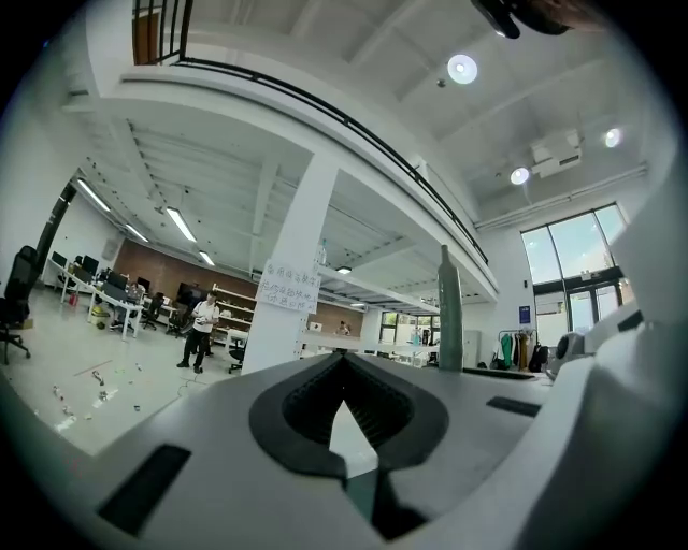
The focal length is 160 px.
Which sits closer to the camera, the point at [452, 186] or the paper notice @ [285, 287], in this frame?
the paper notice @ [285, 287]
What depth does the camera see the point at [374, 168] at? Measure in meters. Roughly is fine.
around 1.32 meters
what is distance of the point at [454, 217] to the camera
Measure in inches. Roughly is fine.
around 111 inches
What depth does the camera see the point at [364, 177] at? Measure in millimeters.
around 1215 millimeters
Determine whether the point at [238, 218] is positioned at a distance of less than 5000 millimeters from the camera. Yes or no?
yes
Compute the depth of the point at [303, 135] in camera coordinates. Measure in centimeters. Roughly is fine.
around 96 centimeters
